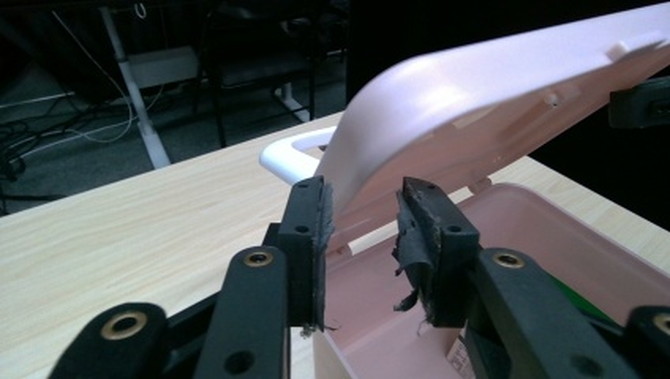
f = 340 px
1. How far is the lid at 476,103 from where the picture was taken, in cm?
8.9 cm.
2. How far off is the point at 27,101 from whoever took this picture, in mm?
1728 mm.
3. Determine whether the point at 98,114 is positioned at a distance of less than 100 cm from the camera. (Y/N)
N.
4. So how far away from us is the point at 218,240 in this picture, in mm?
402 mm.
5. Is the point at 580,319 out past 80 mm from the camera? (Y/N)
N.
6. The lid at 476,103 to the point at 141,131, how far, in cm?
182.3 cm.
